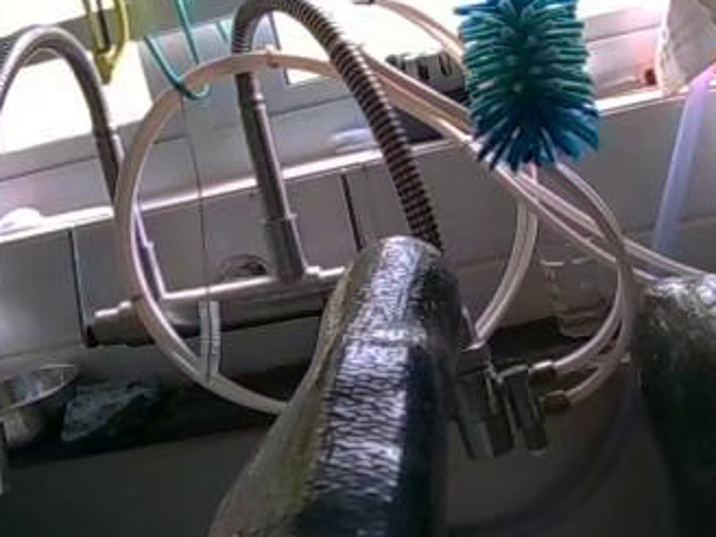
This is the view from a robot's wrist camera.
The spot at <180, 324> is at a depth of 54.4 centimeters.
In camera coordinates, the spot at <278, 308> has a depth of 53.7 centimeters.
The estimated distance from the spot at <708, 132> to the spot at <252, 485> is 49.0 centimeters.
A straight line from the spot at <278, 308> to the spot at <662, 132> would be 25.4 centimeters long.
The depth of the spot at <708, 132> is 49.4 centimeters.
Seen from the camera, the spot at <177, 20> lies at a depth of 56.8 centimeters.
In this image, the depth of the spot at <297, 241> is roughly 53.3 centimeters.
